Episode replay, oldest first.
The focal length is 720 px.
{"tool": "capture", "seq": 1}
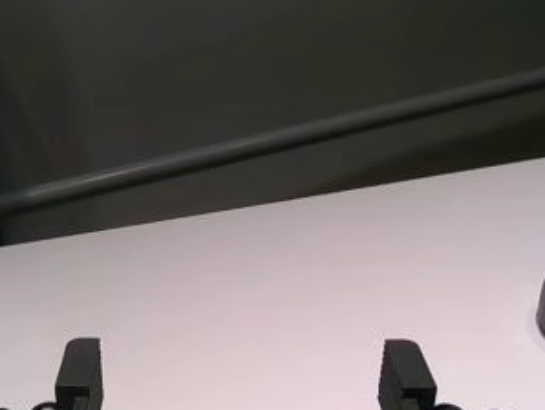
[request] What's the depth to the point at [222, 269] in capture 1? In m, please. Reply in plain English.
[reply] Seen from the camera, the point at [222, 269] in capture 1 lies at a depth of 0.431m.
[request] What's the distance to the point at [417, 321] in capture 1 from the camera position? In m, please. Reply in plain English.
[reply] Relative to the camera, the point at [417, 321] in capture 1 sits at a depth of 0.363m.
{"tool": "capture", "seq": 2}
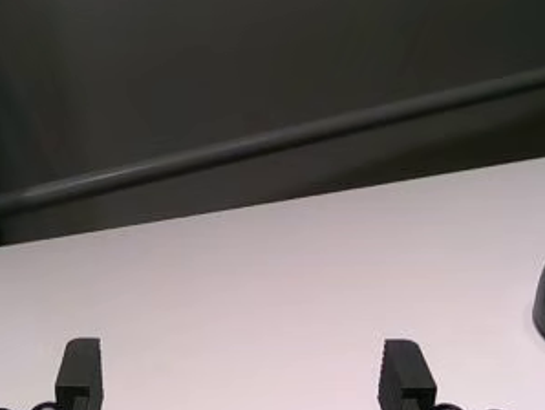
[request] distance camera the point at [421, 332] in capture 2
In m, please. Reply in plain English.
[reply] The estimated depth of the point at [421, 332] in capture 2 from the camera is 0.356m.
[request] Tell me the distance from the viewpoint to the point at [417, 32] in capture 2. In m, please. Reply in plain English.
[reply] The distance between the lens and the point at [417, 32] in capture 2 is 0.916m.
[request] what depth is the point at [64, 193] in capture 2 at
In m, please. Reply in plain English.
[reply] The camera's distance to the point at [64, 193] in capture 2 comes out to 0.759m.
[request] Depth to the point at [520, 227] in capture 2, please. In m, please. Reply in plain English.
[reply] As far as I can tell, the point at [520, 227] in capture 2 is 0.450m from the camera.
